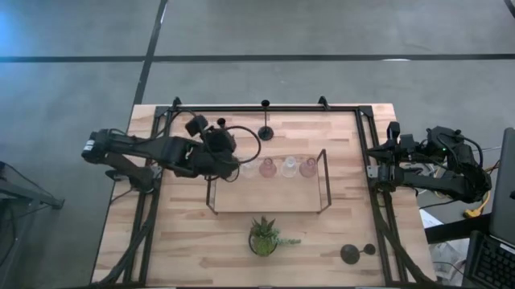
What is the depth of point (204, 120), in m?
0.710
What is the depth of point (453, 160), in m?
0.669
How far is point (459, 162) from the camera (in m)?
0.674
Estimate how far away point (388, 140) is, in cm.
75.2
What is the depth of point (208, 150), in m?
0.679
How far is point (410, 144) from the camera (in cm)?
67.7
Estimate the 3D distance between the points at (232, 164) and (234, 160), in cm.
1.3
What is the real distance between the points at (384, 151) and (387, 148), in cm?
1.7
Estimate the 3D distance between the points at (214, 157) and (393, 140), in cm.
53.0
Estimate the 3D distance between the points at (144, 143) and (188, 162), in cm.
11.7
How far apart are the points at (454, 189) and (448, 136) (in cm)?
33.0
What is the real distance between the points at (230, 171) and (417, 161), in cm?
53.4
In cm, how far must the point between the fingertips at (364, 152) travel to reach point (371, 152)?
2.2
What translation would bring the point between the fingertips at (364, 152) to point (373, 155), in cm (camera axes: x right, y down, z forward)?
2.2, 0.9, -1.7
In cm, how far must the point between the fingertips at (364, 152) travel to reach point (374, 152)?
3.0
